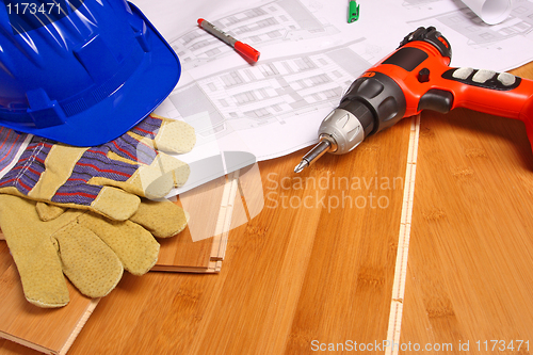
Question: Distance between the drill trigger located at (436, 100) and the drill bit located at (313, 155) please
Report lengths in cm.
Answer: 17.7cm

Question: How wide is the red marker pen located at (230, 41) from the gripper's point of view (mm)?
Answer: 12mm

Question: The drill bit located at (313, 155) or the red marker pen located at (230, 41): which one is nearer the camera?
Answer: the drill bit

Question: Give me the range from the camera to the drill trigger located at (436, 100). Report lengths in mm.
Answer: 599mm

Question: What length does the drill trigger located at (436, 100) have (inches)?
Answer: 1.7in

